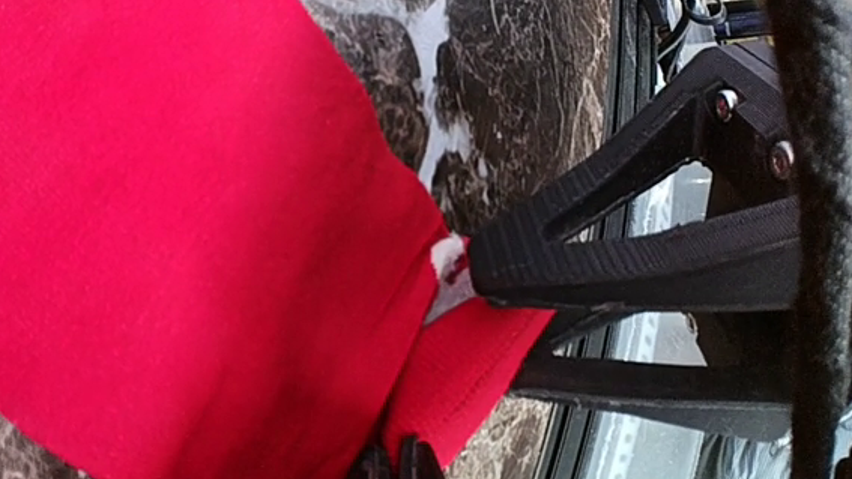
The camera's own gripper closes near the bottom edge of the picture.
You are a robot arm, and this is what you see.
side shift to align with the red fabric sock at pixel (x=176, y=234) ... Left 31mm.
